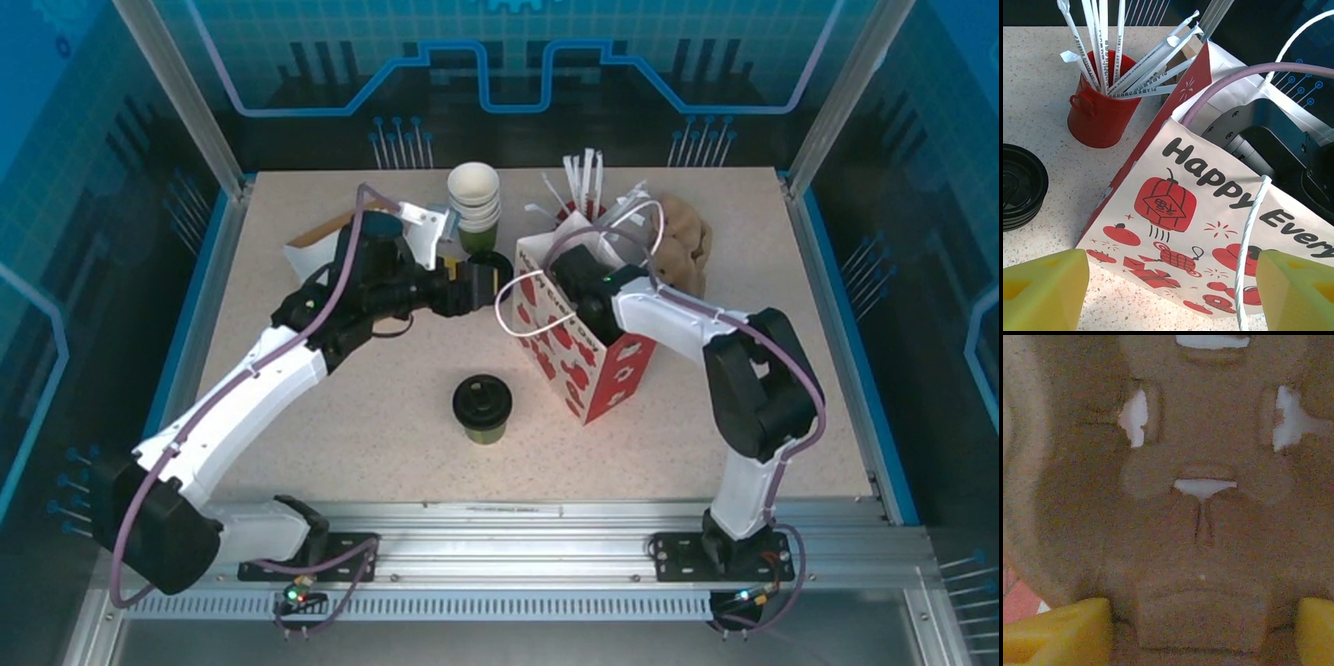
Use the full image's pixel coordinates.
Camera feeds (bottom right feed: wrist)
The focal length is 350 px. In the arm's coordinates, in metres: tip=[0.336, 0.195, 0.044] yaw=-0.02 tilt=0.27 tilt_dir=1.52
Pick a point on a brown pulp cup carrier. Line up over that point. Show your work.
Brown pulp cup carrier: pixel (1207, 446)
Spot straight below the gripper: (1203, 614)
Offset right in the image: about 0.002 m
Offset up in the image: about 0.042 m
Image right, in the arm's axes = (cos(yaw), sin(yaw)) = (cos(-0.02), sin(-0.02)) = (1.000, -0.020)
Image up, in the arm's axes = (-sin(yaw), cos(yaw)) = (0.020, 1.000)
Move = offset right * image right + offset up * image up = 0.002 * (1.000, -0.020) + 0.042 * (0.020, 1.000) = (0.003, 0.042) m
Goal = tip + move = (0.336, 0.195) + (0.003, 0.042) = (0.339, 0.237) m
Distance to move = sqrt(0.003^2 + 0.042^2) = 0.042 m
Lined up already (within 0.02 m)? 0.042 >= 0.02, so no
